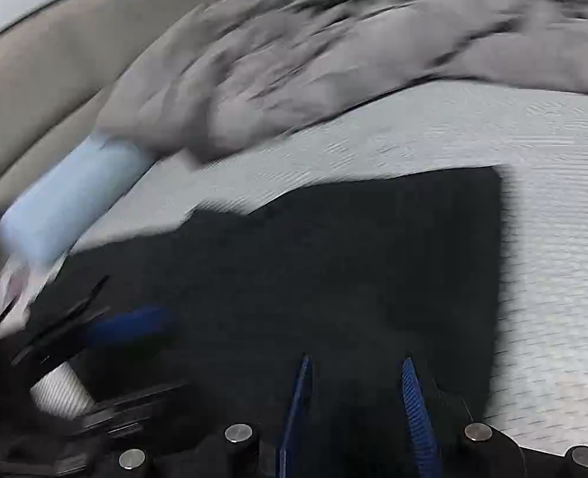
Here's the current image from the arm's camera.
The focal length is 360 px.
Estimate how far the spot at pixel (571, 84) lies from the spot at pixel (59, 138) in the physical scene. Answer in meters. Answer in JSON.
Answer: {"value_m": 1.380}
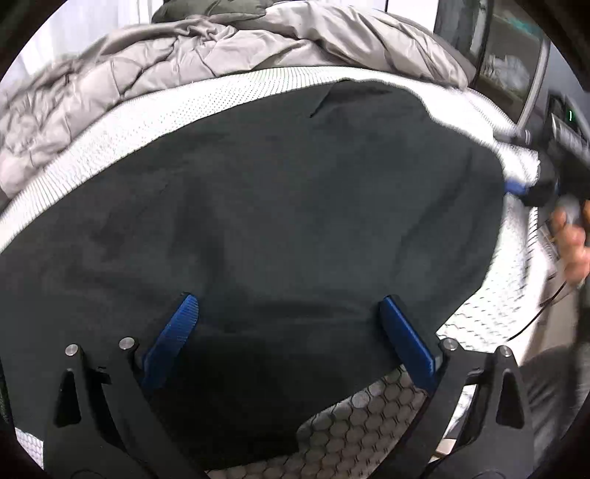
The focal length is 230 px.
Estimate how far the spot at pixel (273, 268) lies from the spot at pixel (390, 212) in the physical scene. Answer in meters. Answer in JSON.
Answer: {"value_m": 0.094}
